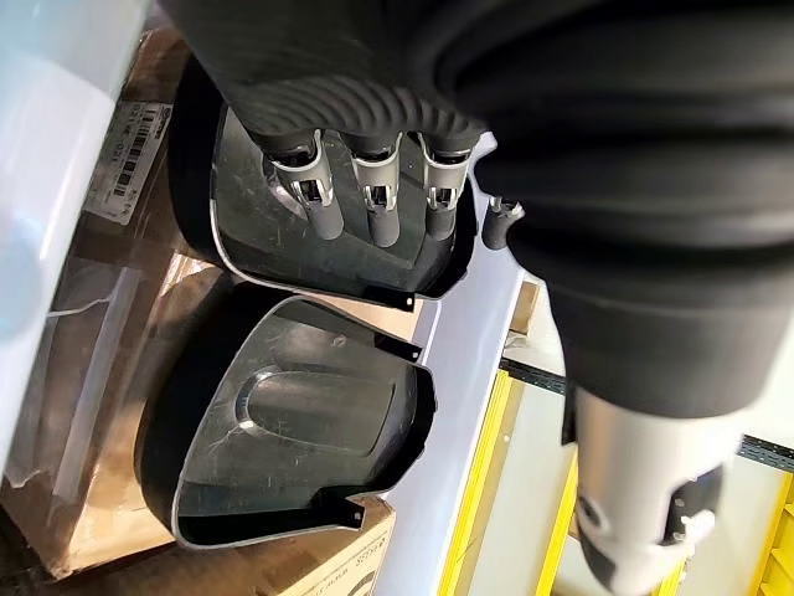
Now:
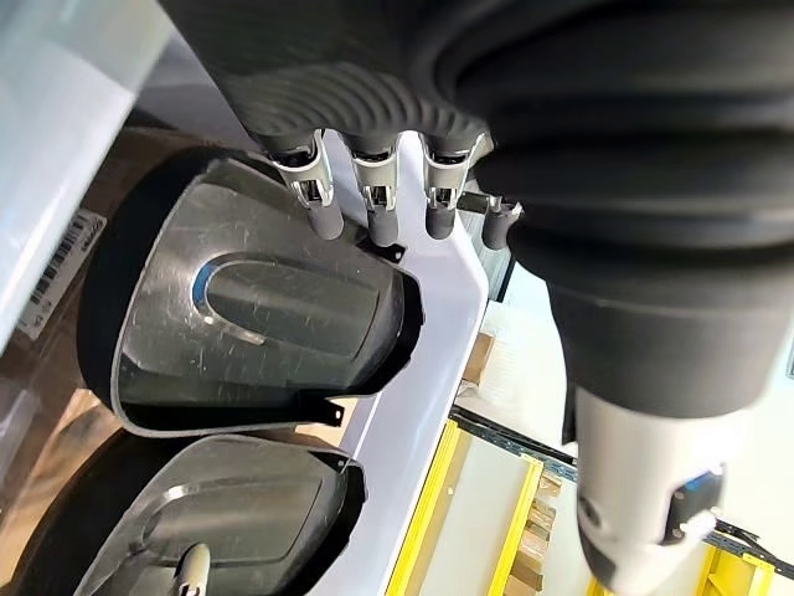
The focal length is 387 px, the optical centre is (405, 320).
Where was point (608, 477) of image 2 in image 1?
on the gripper
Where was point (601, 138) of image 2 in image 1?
on the gripper
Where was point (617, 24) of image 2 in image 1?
on the gripper
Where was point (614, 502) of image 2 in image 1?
on the gripper
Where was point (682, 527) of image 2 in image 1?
on the gripper
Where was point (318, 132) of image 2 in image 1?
on the gripper
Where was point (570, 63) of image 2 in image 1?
on the gripper
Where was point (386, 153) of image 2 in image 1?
on the gripper
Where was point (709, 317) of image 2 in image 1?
on the gripper
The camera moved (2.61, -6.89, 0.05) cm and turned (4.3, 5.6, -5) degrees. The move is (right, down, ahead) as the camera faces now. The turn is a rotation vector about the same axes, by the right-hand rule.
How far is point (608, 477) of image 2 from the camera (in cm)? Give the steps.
In image 1: it moves with the camera, so can't triangulate
Depth by eye ~ 6.9 cm
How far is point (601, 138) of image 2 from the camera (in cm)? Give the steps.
In image 1: it moves with the camera, so can't triangulate
Depth by eye ~ 5.0 cm
